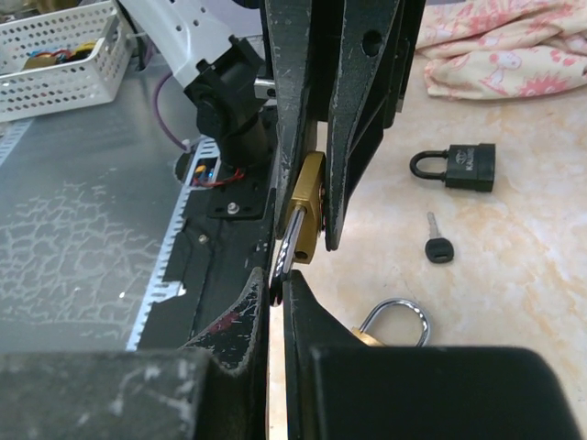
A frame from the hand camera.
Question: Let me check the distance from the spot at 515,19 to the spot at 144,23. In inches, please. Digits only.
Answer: 18.0

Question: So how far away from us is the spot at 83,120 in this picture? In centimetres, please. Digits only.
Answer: 65.9

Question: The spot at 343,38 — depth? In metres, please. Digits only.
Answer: 0.150

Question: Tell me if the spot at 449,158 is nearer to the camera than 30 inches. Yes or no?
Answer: yes

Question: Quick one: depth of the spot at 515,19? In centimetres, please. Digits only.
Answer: 51.0

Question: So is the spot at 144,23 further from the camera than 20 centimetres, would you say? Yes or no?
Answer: yes

